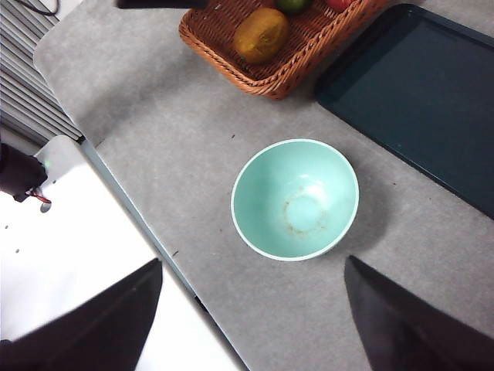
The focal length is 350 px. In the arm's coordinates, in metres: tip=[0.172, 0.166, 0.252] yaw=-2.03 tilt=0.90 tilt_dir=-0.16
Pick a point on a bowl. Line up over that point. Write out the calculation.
Bowl: at (296, 199)
Where the gripper would land: (341, 328)
Error right in the image ≈ -0.032 m
Error up in the image ≈ 0.129 m
Image right, in the arm's axes = (cos(yaw), sin(yaw)) = (cos(-2.03), sin(-2.03)) = (-0.443, -0.896)
Image up, in the arm's axes = (-sin(yaw), cos(yaw)) = (0.896, -0.443)
Move = error right × image right + error up × image up = -0.032 × (-0.443, -0.896) + 0.129 × (0.896, -0.443) = (0.130, -0.028) m
New position = tip + move = (0.172, 0.166) + (0.130, -0.028) = (0.302, 0.138) m
Distance to move = √(0.130² + (-0.028)²) = 0.133 m
Lined up before the move (within 0.02 m)? 0.133 ≥ 0.02, so no
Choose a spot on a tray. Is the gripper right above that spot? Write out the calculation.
Tray: at (417, 93)
Where the gripper would land: (341, 328)
Error right in the image ≈ 0.106 m
Error up in the image ≈ 0.230 m
Image right, in the arm's axes = (cos(yaw), sin(yaw)) = (cos(-2.03), sin(-2.03)) = (-0.443, -0.896)
Image up, in the arm's axes = (-sin(yaw), cos(yaw)) = (0.896, -0.443)
Move = error right × image right + error up × image up = 0.106 × (-0.443, -0.896) + 0.230 × (0.896, -0.443) = (0.159, -0.197) m
New position = tip + move = (0.172, 0.166) + (0.159, -0.197) = (0.331, -0.031) m
Distance to move = √(0.159² + (-0.197)²) = 0.253 m
Lined up (within 0.02 m)? 0.253 ≥ 0.02, so no
